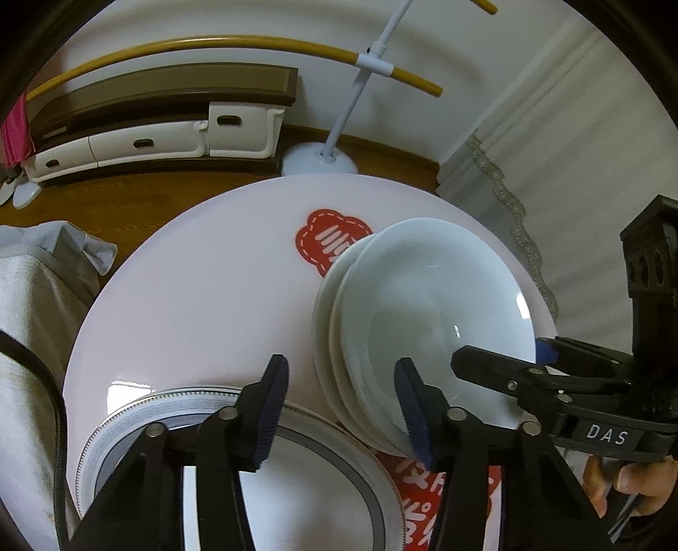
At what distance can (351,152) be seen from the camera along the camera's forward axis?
57.25 inches
